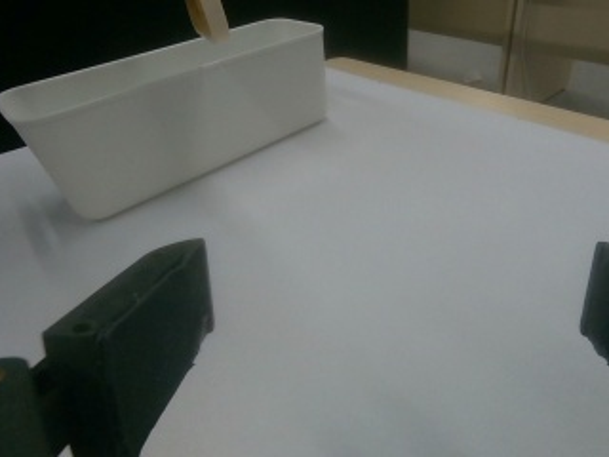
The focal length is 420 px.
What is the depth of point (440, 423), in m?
0.193
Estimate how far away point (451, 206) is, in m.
0.321
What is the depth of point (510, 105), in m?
0.505
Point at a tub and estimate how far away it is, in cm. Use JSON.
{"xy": [162, 115], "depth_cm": 33.4}
